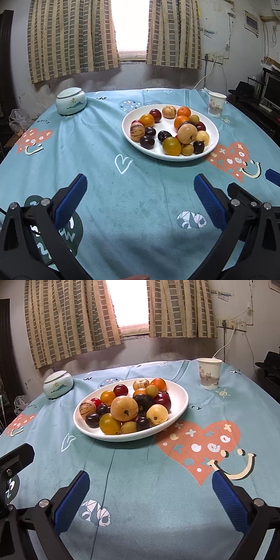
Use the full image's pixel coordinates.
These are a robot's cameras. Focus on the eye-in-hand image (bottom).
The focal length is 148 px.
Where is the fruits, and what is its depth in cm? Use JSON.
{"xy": [127, 407], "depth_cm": 23.2}
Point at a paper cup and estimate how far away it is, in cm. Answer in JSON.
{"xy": [208, 374], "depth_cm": 35.5}
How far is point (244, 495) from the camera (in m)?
0.068
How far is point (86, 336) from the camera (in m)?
0.779
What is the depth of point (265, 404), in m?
0.280
